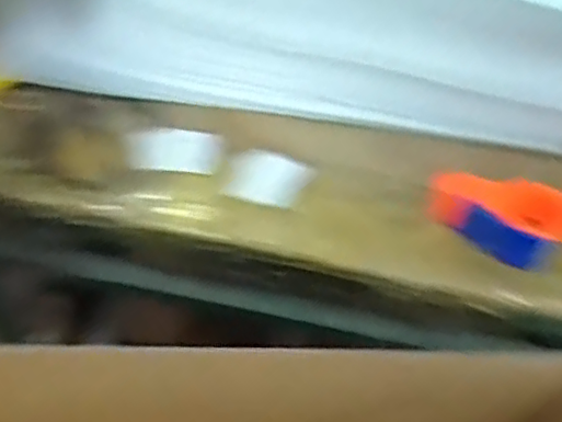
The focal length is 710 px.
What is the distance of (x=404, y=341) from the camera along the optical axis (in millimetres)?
990

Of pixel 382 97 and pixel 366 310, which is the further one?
pixel 382 97

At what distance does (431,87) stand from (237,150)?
0.969ft

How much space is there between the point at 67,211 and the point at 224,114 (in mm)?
269

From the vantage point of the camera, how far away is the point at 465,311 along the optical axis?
88.1cm

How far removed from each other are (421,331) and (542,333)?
15.6 centimetres

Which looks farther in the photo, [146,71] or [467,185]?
[146,71]

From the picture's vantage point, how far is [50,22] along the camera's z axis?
98.7cm

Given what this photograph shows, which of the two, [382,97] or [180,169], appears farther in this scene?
[382,97]

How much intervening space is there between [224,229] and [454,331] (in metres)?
0.334

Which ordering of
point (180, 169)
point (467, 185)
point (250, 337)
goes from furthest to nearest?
point (250, 337) > point (180, 169) > point (467, 185)

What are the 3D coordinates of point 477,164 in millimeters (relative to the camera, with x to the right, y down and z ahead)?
(273, -64, 993)

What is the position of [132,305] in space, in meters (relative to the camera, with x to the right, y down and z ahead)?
(-0.247, 0.156, 1.166)

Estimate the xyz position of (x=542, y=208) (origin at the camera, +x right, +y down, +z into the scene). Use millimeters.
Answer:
(319, -3, 867)

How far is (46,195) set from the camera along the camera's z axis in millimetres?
885

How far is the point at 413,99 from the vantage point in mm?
1089

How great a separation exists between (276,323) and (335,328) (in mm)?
86

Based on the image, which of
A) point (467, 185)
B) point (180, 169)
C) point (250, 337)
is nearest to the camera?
point (467, 185)

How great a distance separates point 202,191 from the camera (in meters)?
0.983

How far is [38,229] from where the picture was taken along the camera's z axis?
0.994 meters

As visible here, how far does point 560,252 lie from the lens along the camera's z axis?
2.735 ft

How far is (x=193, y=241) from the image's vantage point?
0.921 m

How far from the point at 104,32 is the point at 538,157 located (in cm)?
61.8
